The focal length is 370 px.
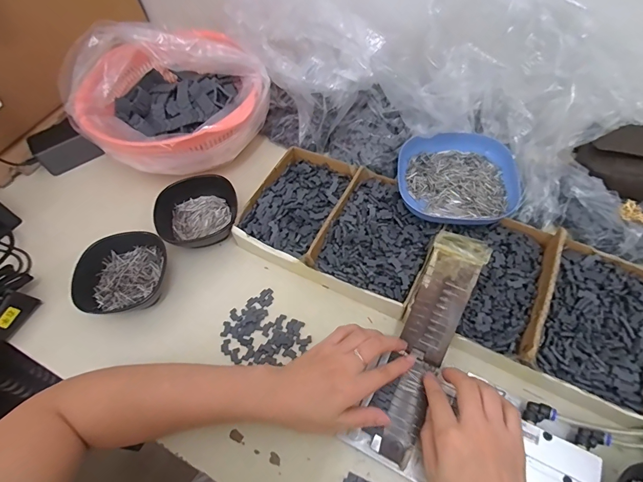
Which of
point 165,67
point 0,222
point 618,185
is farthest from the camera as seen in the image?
point 165,67

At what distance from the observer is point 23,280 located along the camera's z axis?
474 mm

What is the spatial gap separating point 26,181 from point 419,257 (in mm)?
624

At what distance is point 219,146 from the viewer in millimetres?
499

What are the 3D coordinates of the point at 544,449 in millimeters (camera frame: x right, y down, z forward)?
(200, 187, 331)

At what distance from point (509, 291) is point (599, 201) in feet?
0.586

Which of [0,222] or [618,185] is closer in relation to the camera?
[618,185]

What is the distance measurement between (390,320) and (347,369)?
104mm

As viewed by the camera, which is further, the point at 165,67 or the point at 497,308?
the point at 165,67

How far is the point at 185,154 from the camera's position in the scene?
48.7 centimetres

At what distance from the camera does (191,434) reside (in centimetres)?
38.3

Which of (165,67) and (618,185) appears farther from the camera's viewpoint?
(165,67)

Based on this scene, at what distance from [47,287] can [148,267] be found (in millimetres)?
153

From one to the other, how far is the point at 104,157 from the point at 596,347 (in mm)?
726

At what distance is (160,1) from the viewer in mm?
715

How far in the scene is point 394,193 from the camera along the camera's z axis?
485mm

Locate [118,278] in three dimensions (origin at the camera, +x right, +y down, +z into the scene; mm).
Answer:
(-251, 46, 456)

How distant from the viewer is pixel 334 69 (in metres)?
0.466

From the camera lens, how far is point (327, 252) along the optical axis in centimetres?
44.3

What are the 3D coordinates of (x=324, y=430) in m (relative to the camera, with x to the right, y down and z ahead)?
(0.003, 0.173, 0.337)

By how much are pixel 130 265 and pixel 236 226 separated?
140 millimetres

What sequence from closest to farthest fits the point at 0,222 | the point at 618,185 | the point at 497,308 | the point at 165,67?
the point at 497,308
the point at 618,185
the point at 0,222
the point at 165,67

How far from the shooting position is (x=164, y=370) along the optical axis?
1.167ft
